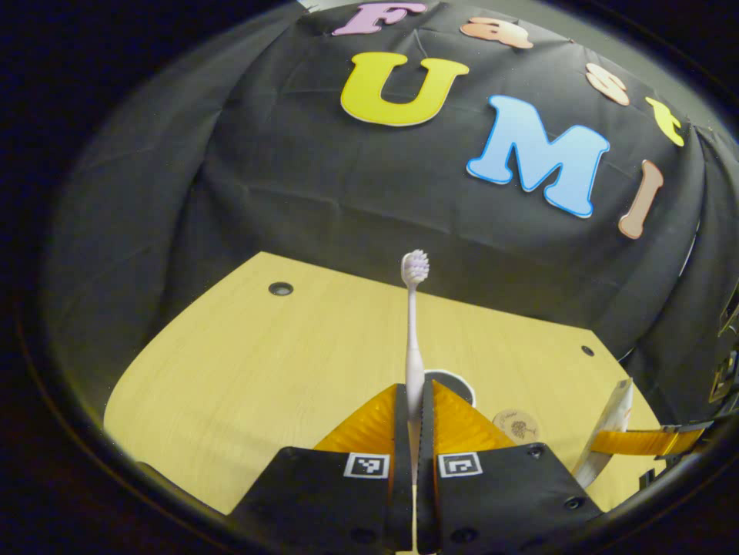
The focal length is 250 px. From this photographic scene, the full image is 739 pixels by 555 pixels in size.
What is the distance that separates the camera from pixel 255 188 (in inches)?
23.09

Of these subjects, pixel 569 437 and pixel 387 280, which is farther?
pixel 387 280

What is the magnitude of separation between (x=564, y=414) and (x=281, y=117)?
0.971 metres

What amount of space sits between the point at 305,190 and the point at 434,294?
46.5 centimetres

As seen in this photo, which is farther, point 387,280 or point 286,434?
point 387,280

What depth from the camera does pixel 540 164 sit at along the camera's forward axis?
429mm

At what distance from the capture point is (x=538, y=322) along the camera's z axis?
60.5cm

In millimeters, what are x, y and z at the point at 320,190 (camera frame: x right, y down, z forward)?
(-129, -245, 577)

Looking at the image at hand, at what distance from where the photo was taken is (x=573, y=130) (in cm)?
34.2

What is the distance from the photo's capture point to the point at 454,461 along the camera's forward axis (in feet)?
0.181

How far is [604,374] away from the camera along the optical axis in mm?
380

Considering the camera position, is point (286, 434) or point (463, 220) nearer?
point (286, 434)

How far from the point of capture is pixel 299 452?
6.4 centimetres

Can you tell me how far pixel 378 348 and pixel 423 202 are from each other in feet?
1.270

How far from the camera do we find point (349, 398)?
0.306 meters

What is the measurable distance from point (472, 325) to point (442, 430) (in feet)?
1.683

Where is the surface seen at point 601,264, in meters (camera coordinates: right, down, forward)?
(0.649, -0.051, 0.465)
